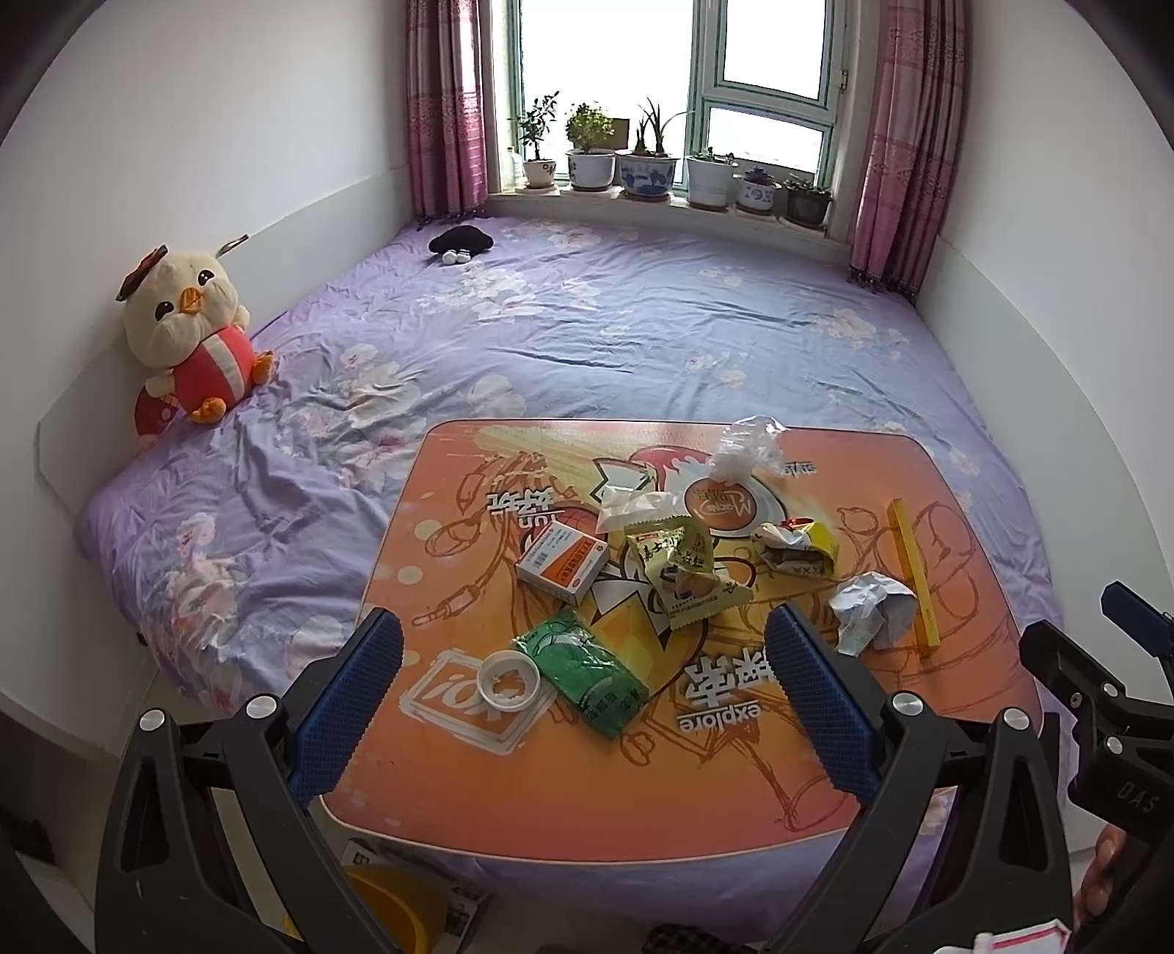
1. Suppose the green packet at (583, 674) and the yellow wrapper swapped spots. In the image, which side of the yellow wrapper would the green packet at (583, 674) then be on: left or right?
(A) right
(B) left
A
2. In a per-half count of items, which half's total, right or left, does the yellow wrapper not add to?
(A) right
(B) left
B
